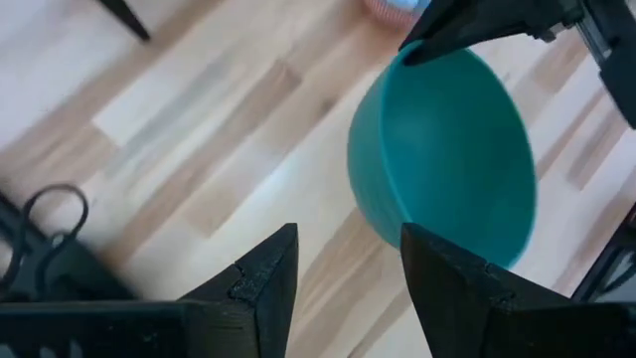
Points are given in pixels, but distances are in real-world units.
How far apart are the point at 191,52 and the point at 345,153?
20.0 cm

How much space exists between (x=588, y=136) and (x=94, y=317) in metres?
0.49

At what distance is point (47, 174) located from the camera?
31.6 cm

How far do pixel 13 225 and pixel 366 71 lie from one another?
1.246 ft

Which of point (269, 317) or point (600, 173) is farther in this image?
point (600, 173)

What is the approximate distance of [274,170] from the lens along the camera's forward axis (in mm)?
338

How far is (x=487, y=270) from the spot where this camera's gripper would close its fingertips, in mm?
47

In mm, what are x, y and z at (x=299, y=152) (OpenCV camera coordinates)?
(-22, -31, 343)

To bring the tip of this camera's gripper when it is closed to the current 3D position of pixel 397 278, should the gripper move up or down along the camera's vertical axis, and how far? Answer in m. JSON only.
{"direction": "down", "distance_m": 0.081}

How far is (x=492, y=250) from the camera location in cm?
22.9

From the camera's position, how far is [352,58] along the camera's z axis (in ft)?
1.19

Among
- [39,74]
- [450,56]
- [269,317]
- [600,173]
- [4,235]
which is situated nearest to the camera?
[269,317]

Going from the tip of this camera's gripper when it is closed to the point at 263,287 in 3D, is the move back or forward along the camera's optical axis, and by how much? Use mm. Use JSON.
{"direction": "back", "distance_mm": 46}

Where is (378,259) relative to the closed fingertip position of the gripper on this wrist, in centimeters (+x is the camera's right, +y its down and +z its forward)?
(5.0, 6.1, 22.5)

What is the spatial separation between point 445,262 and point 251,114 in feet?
0.99

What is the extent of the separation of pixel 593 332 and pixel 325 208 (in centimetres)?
29.8

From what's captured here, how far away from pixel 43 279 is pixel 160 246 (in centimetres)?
9.3

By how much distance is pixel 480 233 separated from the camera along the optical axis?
0.798 feet

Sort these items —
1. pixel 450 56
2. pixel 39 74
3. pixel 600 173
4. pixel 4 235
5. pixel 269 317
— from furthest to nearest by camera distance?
pixel 600 173, pixel 39 74, pixel 4 235, pixel 450 56, pixel 269 317

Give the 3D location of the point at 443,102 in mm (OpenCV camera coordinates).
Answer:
(98, -63, 257)

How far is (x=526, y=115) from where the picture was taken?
372mm

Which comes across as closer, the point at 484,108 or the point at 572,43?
the point at 484,108

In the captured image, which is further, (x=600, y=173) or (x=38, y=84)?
(x=600, y=173)

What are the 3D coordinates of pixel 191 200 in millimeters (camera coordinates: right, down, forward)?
(-131, 18, 326)

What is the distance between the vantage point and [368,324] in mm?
324

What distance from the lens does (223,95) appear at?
34.4 centimetres

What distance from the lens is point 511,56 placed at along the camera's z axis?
1.253 ft
